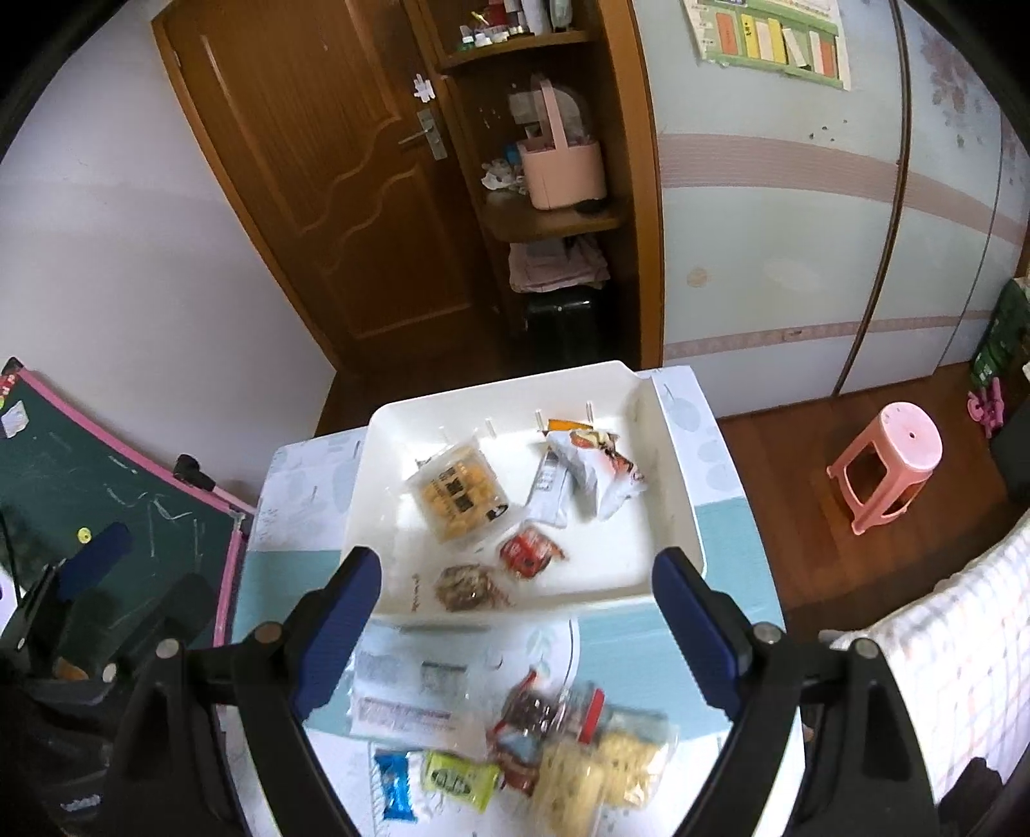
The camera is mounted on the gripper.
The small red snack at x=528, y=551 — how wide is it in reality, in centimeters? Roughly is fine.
5 cm
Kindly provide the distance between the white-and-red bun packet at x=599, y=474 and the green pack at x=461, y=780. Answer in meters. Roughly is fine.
0.31 m
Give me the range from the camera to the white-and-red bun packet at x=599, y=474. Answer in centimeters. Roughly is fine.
36 cm
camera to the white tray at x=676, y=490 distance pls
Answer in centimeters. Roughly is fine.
32 cm
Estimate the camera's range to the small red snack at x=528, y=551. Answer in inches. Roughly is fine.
14 in
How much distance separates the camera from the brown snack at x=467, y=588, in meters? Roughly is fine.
0.35 m
